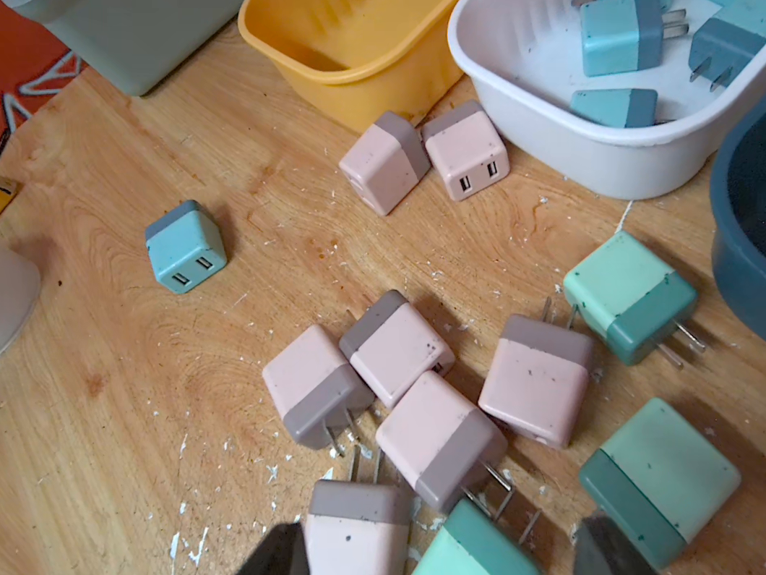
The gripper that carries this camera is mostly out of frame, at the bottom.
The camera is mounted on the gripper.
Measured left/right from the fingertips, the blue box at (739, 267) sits 11.1cm to the right.
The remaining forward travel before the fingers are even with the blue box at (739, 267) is 10.2cm.
